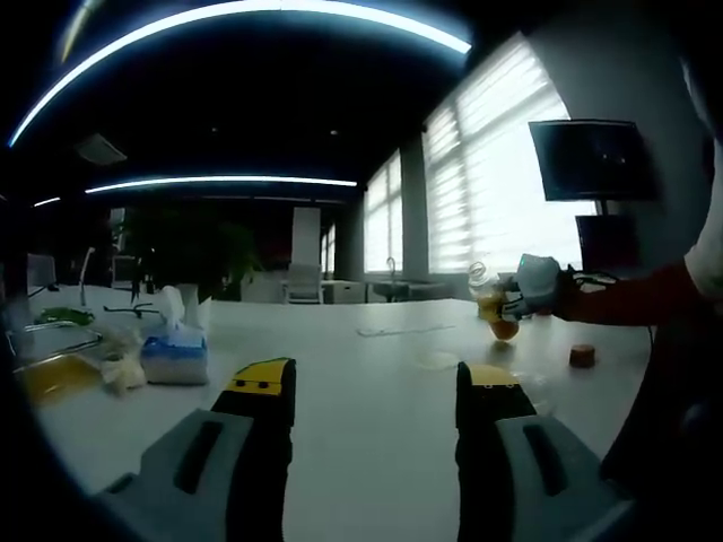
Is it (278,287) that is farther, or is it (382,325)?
(278,287)

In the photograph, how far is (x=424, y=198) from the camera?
8.337 feet

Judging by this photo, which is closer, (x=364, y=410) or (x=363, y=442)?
(x=363, y=442)

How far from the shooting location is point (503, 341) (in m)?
0.466

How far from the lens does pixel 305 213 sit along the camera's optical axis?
553.7 centimetres

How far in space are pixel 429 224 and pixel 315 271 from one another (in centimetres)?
153.2

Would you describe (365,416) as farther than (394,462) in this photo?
Yes

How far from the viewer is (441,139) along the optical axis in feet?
7.341

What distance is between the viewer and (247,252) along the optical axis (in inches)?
18.90

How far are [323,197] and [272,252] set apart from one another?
66.28 inches

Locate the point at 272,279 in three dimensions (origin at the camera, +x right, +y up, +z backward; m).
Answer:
(-1.043, -0.213, -2.420)

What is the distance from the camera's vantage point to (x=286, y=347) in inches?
18.08

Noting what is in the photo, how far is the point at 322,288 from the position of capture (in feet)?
10.545

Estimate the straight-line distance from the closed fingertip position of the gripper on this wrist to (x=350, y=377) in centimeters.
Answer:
24.2

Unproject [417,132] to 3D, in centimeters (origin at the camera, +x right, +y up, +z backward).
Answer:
(60.2, 160.3, -267.3)

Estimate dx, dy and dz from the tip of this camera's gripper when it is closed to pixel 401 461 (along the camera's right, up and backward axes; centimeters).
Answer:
(2.9, -11.7, -2.0)

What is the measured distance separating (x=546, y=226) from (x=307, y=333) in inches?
56.05

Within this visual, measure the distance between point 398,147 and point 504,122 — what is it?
199.7cm

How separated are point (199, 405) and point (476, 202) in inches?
79.96

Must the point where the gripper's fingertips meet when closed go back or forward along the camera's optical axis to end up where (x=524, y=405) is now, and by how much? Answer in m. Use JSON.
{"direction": "back", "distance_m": 0.065}

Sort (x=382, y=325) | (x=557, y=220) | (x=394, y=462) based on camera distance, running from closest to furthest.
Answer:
(x=394, y=462)
(x=382, y=325)
(x=557, y=220)

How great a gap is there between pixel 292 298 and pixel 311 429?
9.338ft

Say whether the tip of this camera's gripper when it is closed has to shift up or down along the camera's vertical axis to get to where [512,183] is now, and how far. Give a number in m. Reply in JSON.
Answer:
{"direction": "up", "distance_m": 0.591}

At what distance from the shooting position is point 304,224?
5493 mm

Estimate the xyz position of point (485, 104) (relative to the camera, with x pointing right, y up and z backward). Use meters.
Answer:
(1.000, 1.344, -1.567)

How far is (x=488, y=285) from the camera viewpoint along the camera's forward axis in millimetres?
418

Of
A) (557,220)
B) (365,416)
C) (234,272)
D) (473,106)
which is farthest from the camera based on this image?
(473,106)
